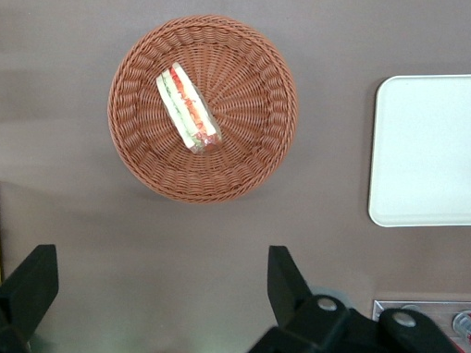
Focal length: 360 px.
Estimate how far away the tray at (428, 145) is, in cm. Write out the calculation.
True span ≈ 26.4 cm
Edges: (427, 76), (427, 225)
Span in pixels = 225 − 76 = 149 px
Depth = focal length × true span / span in pixels = 360 × 26.4 / 149 = 63.8 cm
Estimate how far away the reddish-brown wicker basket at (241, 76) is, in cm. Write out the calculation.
True span ≈ 29.2 cm
Edges: (136, 176), (269, 42)
Span in pixels = √((269 − 136)² + (176 − 42)²) = 189 px
Depth = focal length × true span / span in pixels = 360 × 29.2 / 189 = 55.6 cm
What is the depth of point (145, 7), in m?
0.58
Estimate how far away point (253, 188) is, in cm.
57.5
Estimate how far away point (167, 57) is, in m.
0.58
